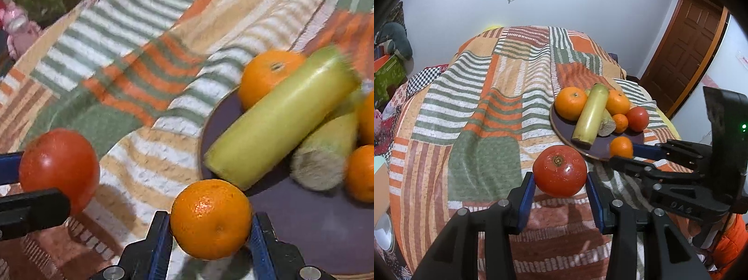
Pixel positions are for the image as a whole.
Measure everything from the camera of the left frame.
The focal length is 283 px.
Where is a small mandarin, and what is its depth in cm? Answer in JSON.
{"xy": [210, 219], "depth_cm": 10.3}
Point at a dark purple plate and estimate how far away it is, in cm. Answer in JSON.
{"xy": [334, 239], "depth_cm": 15.4}
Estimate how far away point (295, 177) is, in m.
0.187
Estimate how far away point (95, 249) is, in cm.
16.1
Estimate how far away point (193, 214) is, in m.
0.105
